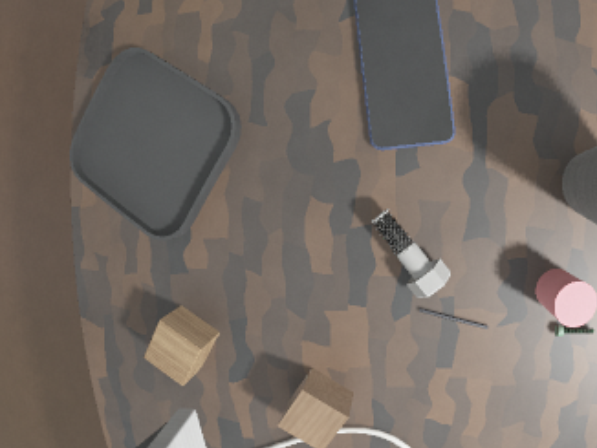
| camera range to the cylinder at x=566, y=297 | 0.297 metres |
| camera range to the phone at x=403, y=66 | 0.349 metres |
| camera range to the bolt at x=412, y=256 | 0.347 metres |
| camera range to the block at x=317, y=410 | 0.358 metres |
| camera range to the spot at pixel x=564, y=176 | 0.327 metres |
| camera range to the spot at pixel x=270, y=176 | 0.392 metres |
